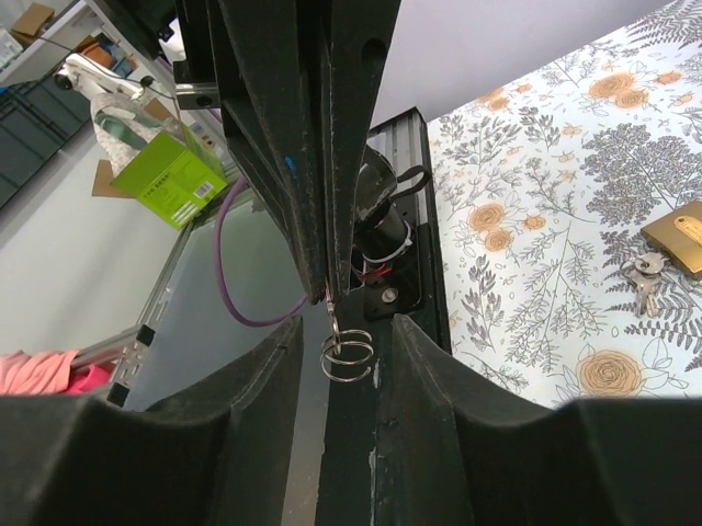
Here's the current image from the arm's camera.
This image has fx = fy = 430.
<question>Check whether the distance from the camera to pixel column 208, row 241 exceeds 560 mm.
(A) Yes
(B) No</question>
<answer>(A)</answer>
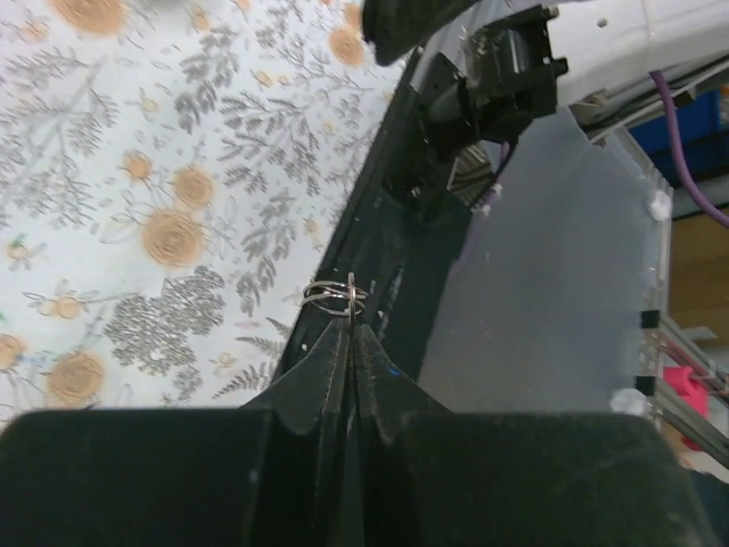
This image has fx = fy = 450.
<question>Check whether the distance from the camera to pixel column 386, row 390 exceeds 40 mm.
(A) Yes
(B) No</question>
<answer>(A)</answer>
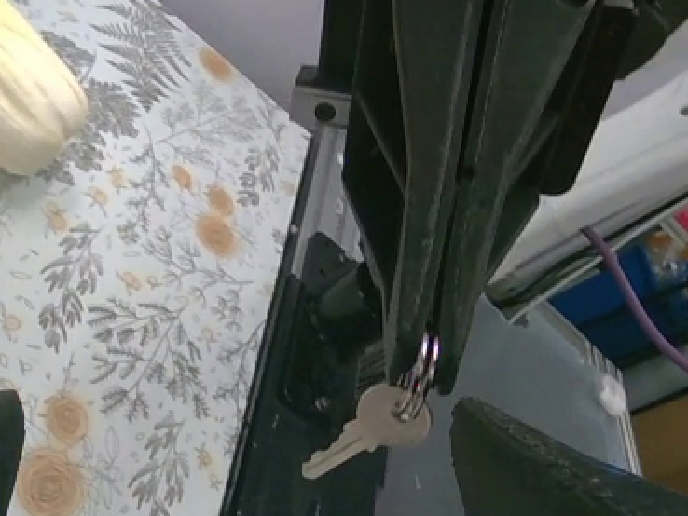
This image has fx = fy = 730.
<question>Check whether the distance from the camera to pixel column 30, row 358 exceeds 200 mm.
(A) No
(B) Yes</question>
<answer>(B)</answer>
